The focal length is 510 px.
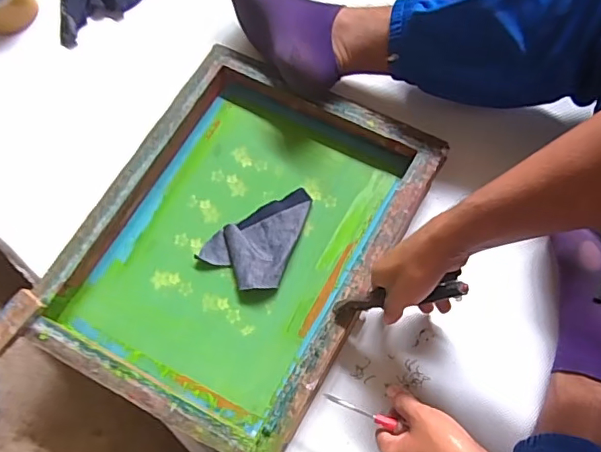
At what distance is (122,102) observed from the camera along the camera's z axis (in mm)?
851

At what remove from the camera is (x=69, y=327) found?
66.8cm

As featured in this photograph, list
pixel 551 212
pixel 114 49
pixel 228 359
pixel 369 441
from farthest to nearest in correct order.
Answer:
pixel 114 49
pixel 228 359
pixel 369 441
pixel 551 212

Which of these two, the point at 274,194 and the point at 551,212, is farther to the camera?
the point at 274,194

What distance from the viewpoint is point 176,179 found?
2.392 feet

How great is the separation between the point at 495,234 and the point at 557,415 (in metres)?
0.222

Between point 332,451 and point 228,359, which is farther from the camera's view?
point 228,359

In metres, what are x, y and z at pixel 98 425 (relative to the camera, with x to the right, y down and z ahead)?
(-0.262, 0.264, 0.686)

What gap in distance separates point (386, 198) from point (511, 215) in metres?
0.242

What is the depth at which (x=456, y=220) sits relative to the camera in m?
0.443

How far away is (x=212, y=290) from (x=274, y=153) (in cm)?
20.4

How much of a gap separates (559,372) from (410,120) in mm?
395

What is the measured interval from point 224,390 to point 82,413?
0.721ft

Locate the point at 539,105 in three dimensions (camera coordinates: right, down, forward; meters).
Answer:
(0.314, -0.156, 0.659)

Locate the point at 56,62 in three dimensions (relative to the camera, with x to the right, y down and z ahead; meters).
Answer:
(-0.345, -0.229, 0.822)

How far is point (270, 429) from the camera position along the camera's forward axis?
551 mm

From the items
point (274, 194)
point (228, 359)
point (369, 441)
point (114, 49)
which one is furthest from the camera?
point (114, 49)

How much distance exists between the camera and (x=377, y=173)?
69.1 centimetres

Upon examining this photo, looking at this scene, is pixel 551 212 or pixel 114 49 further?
pixel 114 49

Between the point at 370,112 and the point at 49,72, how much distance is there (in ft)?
1.558

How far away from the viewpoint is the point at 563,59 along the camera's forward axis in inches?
22.46

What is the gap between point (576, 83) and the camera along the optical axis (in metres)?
0.584

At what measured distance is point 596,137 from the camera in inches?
14.66
